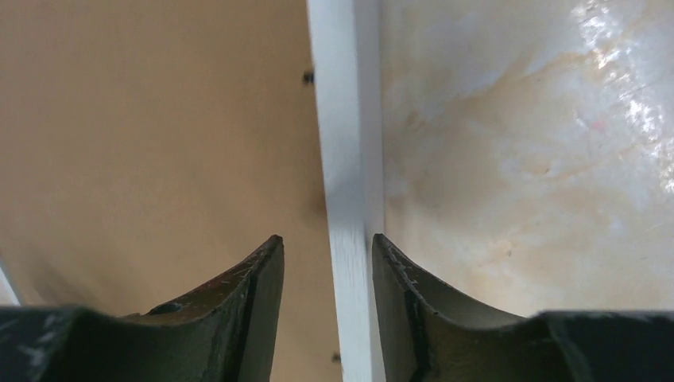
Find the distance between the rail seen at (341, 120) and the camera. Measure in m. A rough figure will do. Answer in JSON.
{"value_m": 0.14}
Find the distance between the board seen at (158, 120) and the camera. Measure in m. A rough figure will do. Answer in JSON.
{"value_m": 0.21}
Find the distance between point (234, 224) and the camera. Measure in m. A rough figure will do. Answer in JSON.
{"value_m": 0.22}
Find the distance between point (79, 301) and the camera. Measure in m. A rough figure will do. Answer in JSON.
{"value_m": 0.37}
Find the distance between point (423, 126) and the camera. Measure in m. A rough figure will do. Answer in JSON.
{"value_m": 0.15}
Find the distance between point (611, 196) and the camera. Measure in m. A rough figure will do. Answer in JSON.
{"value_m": 0.12}
